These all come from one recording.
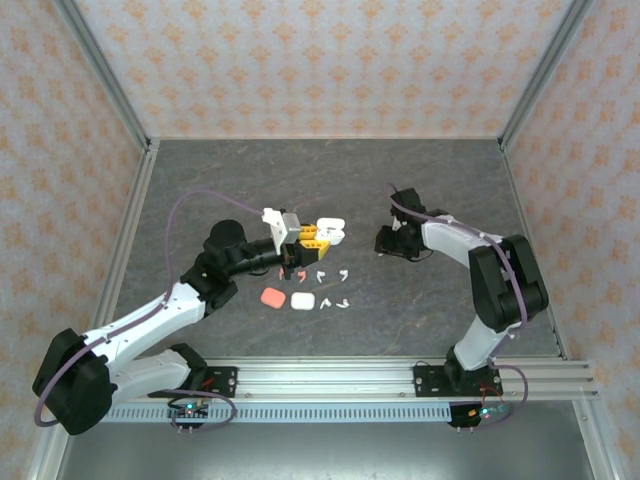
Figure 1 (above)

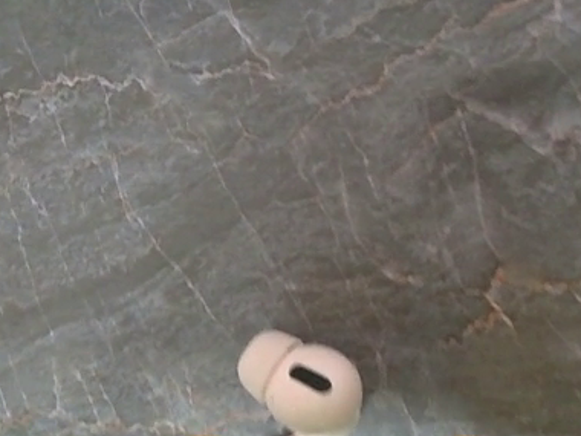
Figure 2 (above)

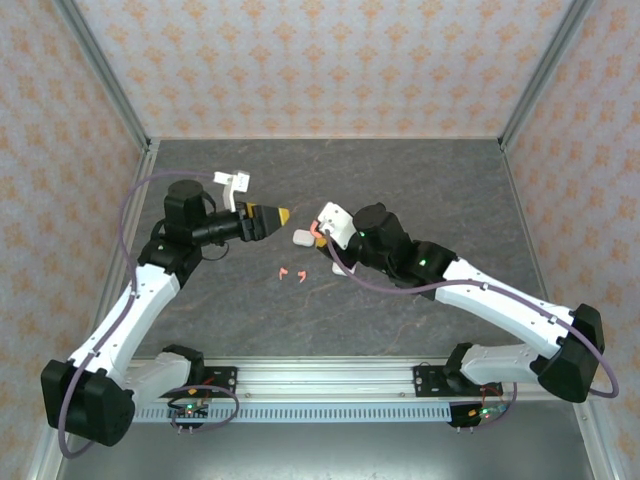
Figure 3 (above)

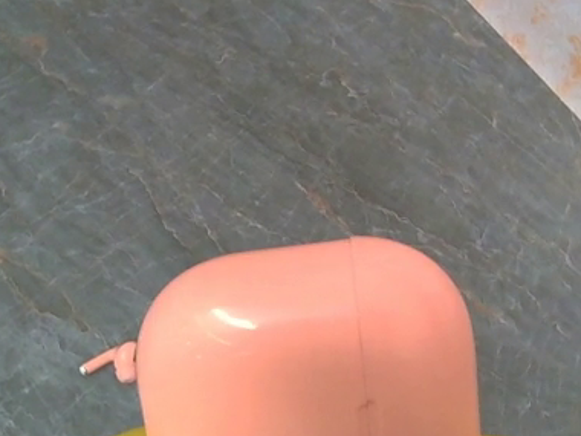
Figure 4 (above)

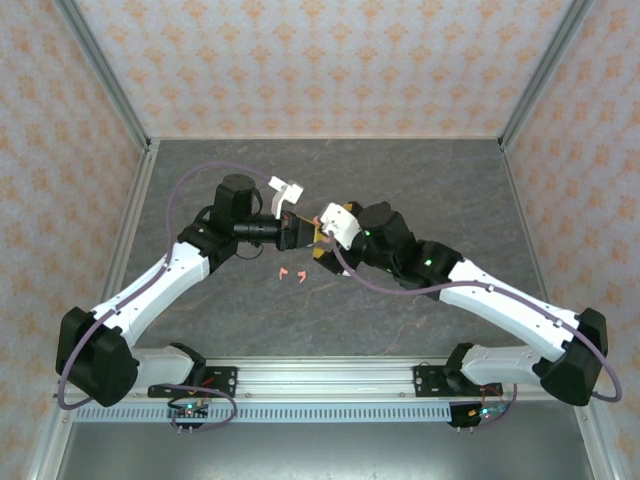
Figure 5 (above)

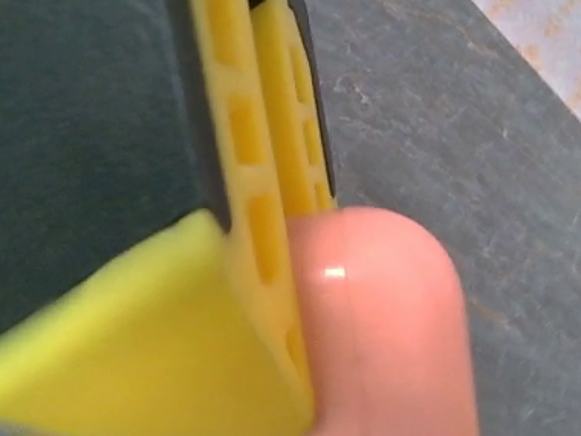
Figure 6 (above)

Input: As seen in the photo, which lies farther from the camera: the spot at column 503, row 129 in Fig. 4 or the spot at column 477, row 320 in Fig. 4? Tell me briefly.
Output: The spot at column 503, row 129 in Fig. 4 is further.
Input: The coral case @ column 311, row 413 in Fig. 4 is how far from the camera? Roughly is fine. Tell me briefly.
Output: Depth: 7 centimetres.
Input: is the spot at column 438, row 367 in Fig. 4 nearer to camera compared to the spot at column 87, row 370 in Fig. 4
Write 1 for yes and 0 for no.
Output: 1
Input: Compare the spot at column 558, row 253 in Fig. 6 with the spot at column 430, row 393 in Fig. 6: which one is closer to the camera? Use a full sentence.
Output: The spot at column 430, row 393 in Fig. 6 is the nearer one.
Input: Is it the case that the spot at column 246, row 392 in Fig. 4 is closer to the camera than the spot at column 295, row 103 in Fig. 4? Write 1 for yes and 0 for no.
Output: 1
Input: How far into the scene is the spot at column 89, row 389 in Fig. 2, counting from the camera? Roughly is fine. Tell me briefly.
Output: 13 centimetres, roughly.
